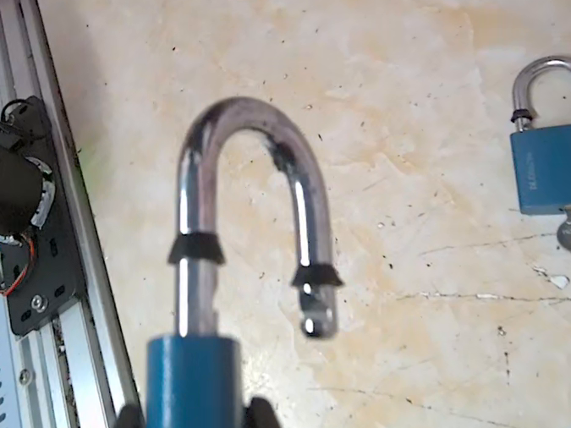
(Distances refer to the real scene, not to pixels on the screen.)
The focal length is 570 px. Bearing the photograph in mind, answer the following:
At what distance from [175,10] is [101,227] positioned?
7.21 inches

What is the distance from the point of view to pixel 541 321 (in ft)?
1.015

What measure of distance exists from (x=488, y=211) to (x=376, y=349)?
9.1 centimetres

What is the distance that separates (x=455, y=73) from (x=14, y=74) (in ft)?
1.355

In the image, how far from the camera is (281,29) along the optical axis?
1.362 feet

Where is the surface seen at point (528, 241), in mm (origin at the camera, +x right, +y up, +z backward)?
(118, -9, -320)

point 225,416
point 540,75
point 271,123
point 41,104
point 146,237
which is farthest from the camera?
point 41,104

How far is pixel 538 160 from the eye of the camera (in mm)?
312

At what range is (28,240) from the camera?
1.426 feet

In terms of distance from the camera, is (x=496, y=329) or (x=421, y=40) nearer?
(x=496, y=329)

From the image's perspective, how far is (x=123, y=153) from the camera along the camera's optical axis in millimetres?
443

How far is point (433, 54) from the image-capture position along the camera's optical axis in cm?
36.4

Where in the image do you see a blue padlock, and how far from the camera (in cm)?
[190, 369], 7.7 cm

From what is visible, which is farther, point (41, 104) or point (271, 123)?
point (41, 104)

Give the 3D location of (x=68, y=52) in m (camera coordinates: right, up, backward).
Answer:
(-0.209, 0.145, -0.507)

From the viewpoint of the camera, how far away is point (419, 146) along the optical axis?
0.353 metres

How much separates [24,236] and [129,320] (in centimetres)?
11.8

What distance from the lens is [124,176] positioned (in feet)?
1.428
